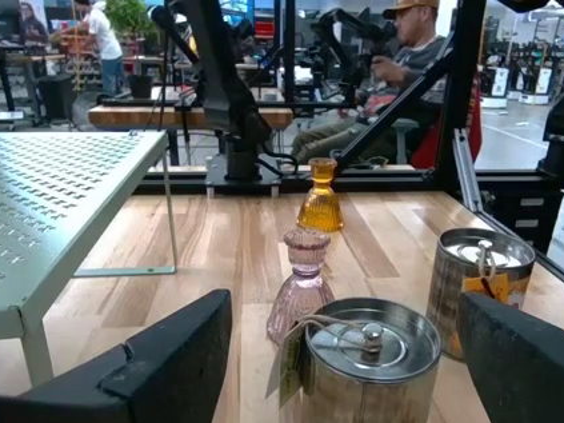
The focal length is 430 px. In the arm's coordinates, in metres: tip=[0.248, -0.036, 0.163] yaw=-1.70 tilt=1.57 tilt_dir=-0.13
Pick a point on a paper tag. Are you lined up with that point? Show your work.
Paper tag: pixel (286, 380)
Where the gripper would land if it went straight down: below the picture
Offset right in the picture ≈ -0.021 m
Offset up in the picture ≈ 0.125 m
Picture right, in the arm's axes = (cos(yaw), sin(yaw)) = (cos(-1.70), sin(-1.70)) = (-0.129, -0.992)
Picture up, in the arm's axes = (-sin(yaw), cos(yaw)) = (0.992, -0.129)
Move = offset right · picture right + offset up · picture up = -0.021 · (-0.129, -0.992) + 0.125 · (0.992, -0.129) = (0.127, 0.005) m
Goal = tip + move = (0.248, -0.036) + (0.127, 0.005) = (0.375, -0.031) m
Length of the move = √(0.127² + 0.005²) = 0.127 m
Lined up (within 0.02 m)? 0.127 ≥ 0.02, so no
